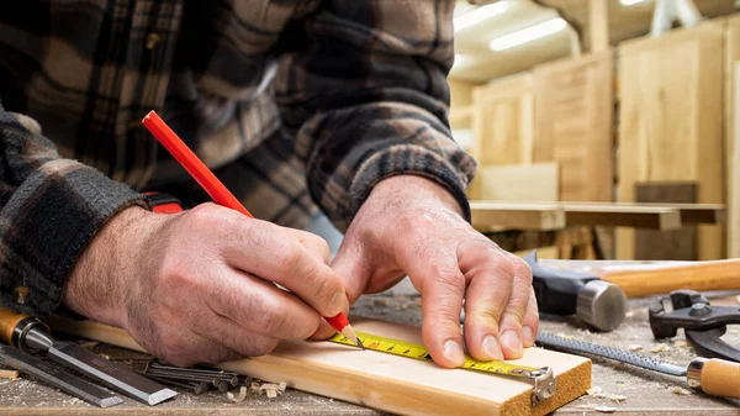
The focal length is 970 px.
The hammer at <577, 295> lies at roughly 65.2 centimetres from the camera.
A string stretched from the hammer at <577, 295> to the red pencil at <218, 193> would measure 25.8 centimetres.
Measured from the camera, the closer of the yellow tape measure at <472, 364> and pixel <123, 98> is the yellow tape measure at <472, 364>.
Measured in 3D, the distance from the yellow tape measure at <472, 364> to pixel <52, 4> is 42.2 centimetres.
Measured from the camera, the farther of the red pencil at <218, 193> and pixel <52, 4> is pixel <52, 4>.
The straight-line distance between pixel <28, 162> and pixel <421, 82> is 33.2 centimetres.
